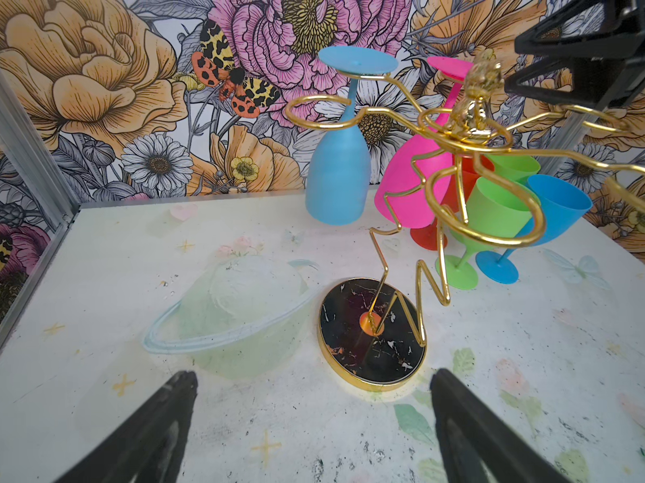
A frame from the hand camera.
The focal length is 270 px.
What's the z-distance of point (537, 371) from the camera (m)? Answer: about 0.399 metres
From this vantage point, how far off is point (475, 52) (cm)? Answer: about 54.8 centimetres
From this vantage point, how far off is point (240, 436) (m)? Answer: about 0.306 metres
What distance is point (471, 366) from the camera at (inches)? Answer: about 15.4 inches
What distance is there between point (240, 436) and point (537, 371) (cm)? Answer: about 40.6 centimetres
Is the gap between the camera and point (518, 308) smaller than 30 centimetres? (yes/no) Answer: no
